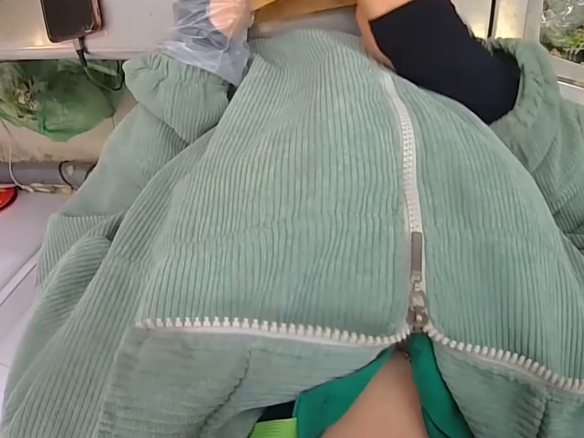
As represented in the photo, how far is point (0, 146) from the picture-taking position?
4.890ft

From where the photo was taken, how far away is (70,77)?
111.8 centimetres

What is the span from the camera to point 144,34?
40.7 cm

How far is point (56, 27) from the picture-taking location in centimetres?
39.6

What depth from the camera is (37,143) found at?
4.894ft

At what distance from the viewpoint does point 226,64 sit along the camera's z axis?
31.6 cm
